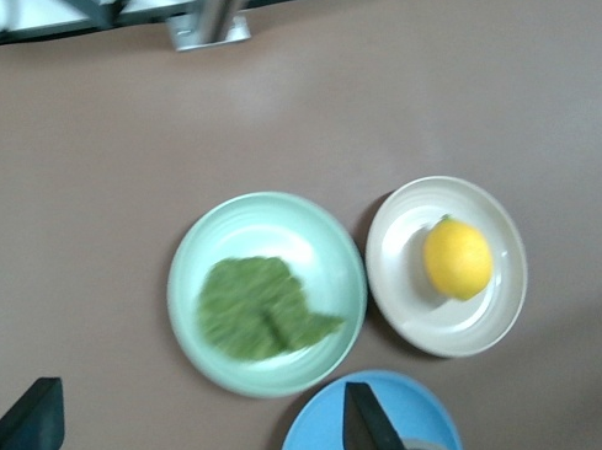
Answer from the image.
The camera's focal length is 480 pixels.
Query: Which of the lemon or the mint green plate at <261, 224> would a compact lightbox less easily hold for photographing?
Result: the mint green plate
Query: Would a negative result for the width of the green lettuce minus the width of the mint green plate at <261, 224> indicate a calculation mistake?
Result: no
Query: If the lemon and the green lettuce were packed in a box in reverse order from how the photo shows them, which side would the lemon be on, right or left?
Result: left
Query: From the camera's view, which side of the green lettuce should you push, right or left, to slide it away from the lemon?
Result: right
